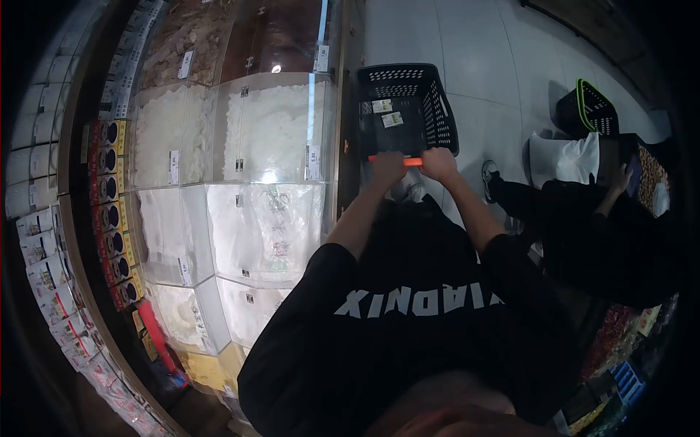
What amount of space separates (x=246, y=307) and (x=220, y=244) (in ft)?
0.863

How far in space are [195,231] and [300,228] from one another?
0.367 metres

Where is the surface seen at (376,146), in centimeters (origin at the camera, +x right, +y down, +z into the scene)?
(18.6, -43.6, 131.2)

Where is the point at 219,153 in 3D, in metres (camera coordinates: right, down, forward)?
(-0.447, -0.229, 0.678)

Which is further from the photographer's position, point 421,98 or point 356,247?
point 421,98

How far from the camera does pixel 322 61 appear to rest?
0.553 meters

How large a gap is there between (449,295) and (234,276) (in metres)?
0.677

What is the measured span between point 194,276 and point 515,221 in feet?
6.184

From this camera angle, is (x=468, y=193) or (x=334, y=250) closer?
(x=334, y=250)

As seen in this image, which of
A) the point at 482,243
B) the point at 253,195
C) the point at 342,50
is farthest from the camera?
the point at 342,50

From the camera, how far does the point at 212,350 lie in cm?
65.7

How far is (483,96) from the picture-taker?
3.923 ft

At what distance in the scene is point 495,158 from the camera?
1.258 meters

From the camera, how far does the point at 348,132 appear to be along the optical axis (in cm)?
91.2

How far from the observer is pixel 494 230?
37.8 cm

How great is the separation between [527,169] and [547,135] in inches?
15.70

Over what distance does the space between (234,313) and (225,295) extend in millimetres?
88

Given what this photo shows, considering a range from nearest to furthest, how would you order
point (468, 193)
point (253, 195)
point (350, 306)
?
point (350, 306)
point (468, 193)
point (253, 195)

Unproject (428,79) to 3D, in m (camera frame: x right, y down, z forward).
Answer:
(0.405, -0.682, 0.889)

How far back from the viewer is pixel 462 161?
1338mm

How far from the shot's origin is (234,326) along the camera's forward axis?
30.95 inches

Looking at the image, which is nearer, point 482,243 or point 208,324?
point 482,243

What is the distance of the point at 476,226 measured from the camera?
0.411 meters
